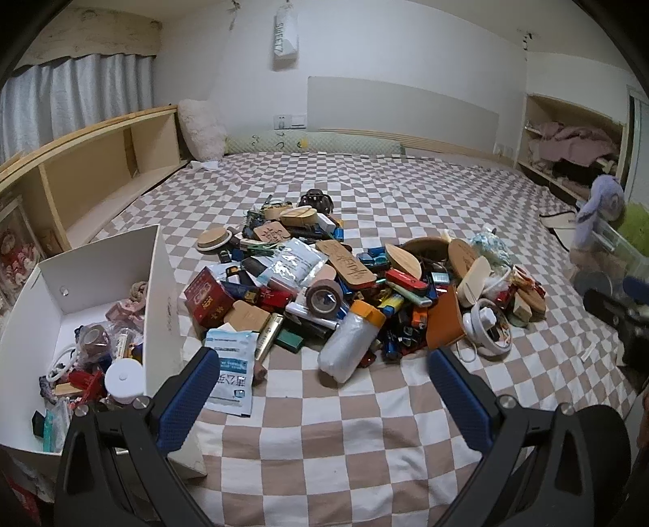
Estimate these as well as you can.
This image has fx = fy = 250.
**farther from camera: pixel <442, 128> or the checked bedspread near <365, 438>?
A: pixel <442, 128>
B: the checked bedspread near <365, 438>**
A

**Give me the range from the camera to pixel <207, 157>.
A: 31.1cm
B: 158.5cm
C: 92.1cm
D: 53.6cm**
C

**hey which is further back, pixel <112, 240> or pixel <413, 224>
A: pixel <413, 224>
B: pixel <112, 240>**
A

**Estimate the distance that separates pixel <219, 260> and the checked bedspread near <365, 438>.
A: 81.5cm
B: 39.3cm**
B

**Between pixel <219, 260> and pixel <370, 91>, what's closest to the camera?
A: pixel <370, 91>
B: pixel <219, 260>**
B

